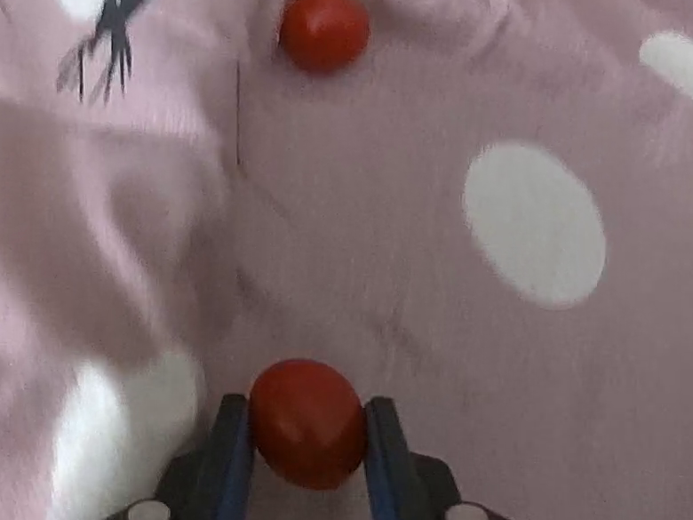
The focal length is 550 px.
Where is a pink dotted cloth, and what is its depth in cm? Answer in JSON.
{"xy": [675, 130], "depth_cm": 21.7}
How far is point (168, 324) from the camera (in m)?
0.12
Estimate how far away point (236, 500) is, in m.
0.09
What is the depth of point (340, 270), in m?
0.17
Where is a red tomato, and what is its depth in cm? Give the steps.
Pixel: (305, 411)
Opposite edges: (307, 360), (307, 488)
Apparent size = 488 - 360 = 128 px
Actual size ≈ 2.8 cm
Depth = focal length * actual size / apparent size = 550 * 2.8 / 128 = 12.0 cm
